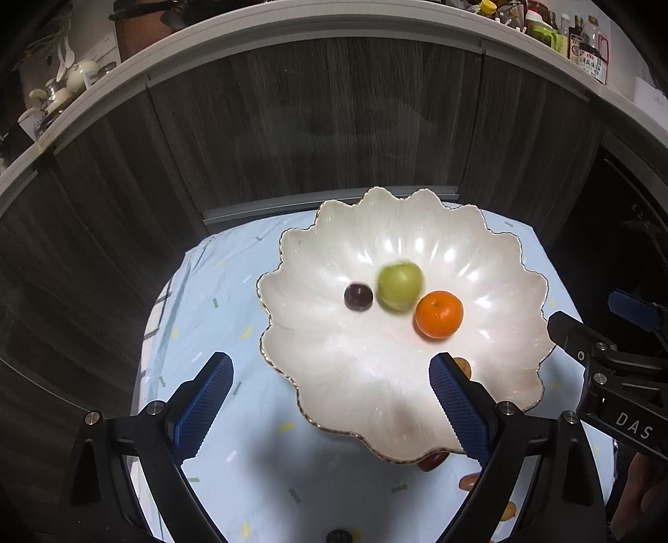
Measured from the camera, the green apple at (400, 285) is twenty-four centimetres away.
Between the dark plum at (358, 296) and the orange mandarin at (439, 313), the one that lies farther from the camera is the dark plum.
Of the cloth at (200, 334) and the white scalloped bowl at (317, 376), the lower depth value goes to the white scalloped bowl.
